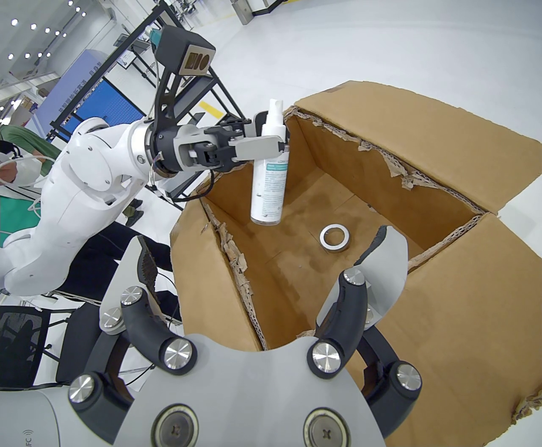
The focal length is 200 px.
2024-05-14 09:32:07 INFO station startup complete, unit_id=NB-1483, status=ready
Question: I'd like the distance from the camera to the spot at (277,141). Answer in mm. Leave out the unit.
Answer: 209

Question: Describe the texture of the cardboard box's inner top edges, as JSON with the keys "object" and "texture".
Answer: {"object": "cardboard box edges", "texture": "rough and torn"}

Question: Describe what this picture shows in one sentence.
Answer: A white robot arm holds a white bottle over an open cardboard box with a white ring-shaped object inside, seen from a camera above another gripper's grey and black fingers.

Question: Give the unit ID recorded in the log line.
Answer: NB-1483

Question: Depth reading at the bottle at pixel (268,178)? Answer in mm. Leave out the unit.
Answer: 230

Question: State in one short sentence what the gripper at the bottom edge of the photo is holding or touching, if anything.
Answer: The gripper at the bottom edge isn't holding anything.

